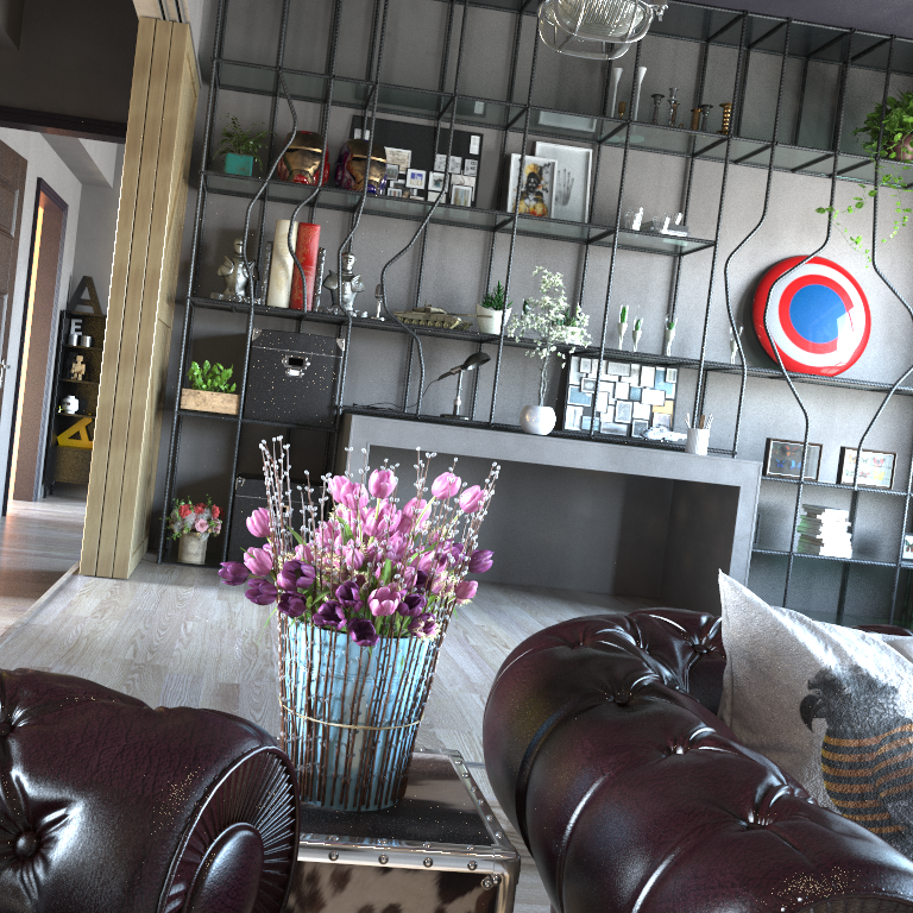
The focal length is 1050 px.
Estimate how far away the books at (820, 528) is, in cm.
602.6
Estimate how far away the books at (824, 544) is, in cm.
601.6
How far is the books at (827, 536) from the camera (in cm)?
602.3
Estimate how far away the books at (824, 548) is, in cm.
601.5
